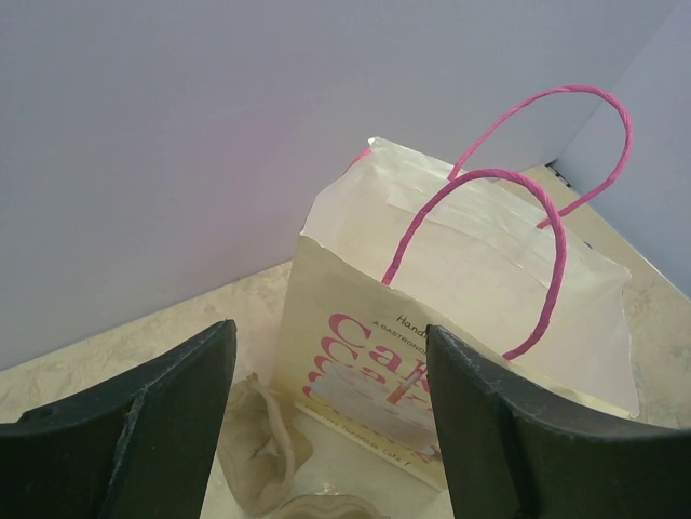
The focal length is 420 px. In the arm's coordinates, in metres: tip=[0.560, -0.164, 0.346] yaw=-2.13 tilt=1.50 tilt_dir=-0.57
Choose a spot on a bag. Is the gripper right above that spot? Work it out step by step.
Bag: at (392, 267)
Spot straight below the gripper: (290, 475)
Gap right in the picture ≈ 0.039 m
Gap up in the picture ≈ 0.071 m
Picture right, in the arm's axes = (cos(yaw), sin(yaw)) = (cos(-2.13), sin(-2.13)) = (-0.531, -0.848)
Picture up, in the arm's axes = (-sin(yaw), cos(yaw)) = (0.848, -0.531)
Move = gap right · picture right + gap up · picture up = 0.039 · (-0.531, -0.848) + 0.071 · (0.848, -0.531) = (0.039, -0.071) m
Goal = tip + move = (0.560, -0.164) + (0.039, -0.071) = (0.599, -0.235) m
Distance to move = √(0.039² + (-0.071)²) = 0.081 m
Lined up (within 0.02 m)? 0.081 ≥ 0.02, so no
